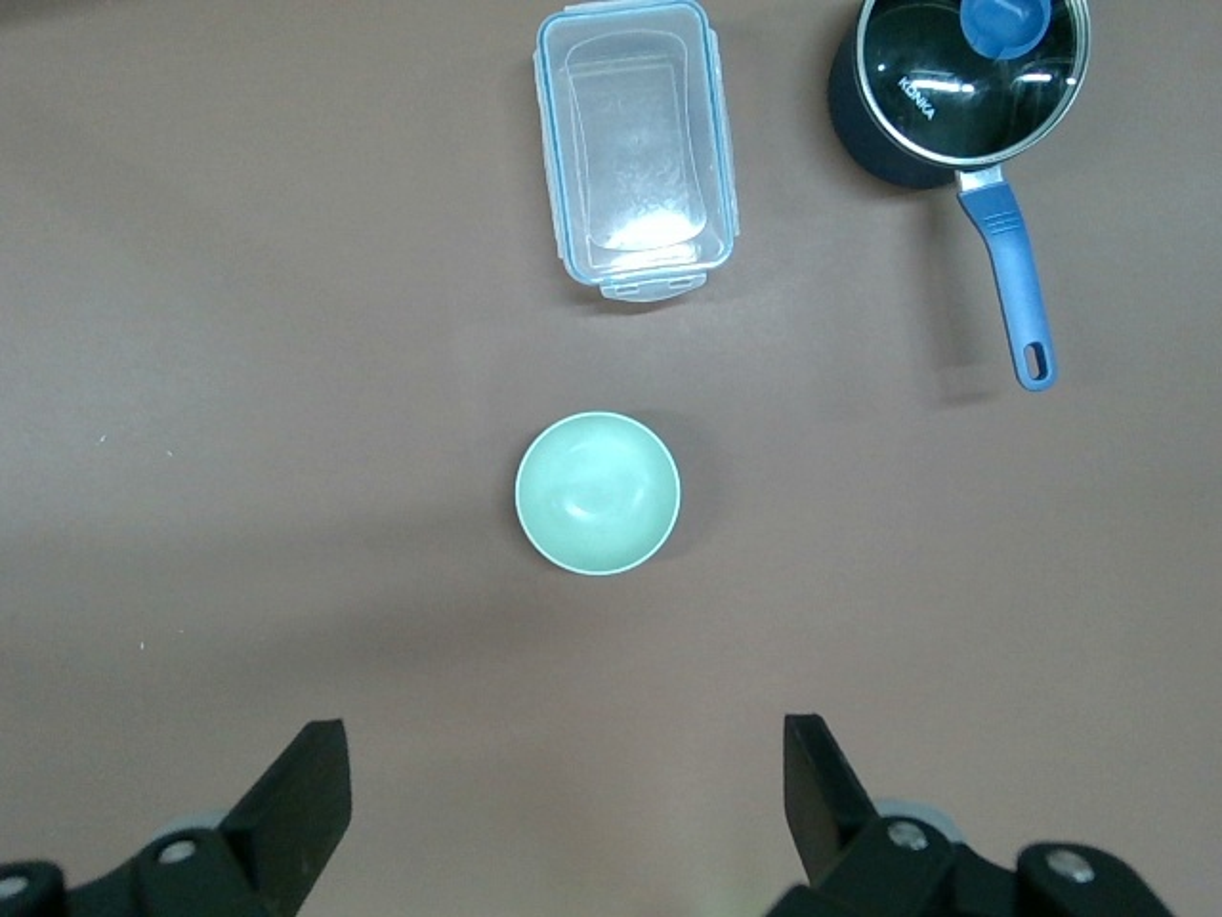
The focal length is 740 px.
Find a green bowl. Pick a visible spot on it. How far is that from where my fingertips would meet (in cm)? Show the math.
Where the fingertips would meet: pixel (566, 730), depth ≈ 16.4 cm
Green bowl: pixel (596, 495), depth ≈ 64.0 cm
Ahead = object depth − fingertip depth = 64.0 − 16.4 = 47.6 cm
Right of the fingertips ≈ -0.6 cm
Down from the fingertips ≈ -3.0 cm
Distance = √(ahead² + right² + down²) = √(47.6² + (-0.6)² + (-3.0)²) = 47.7 cm
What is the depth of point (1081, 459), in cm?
65.0
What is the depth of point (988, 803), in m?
0.680
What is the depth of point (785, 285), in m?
0.634
